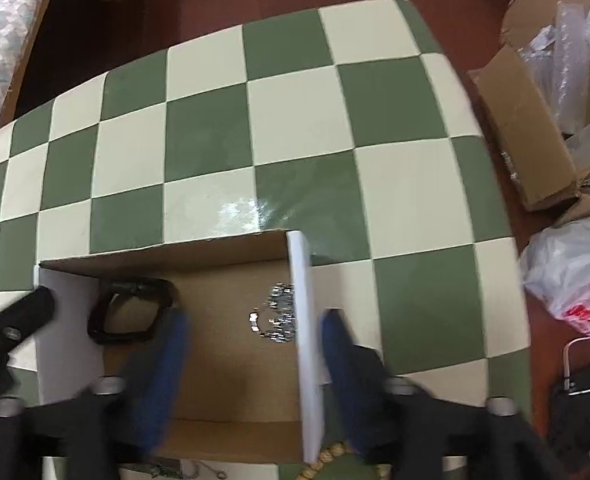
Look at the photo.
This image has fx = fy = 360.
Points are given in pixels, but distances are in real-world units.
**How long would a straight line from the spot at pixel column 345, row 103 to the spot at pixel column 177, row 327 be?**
Just about 8.7 inches.

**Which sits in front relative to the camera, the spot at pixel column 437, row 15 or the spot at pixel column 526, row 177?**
The closer one is the spot at pixel column 526, row 177.

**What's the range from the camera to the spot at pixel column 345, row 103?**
It's about 10.3 inches away.

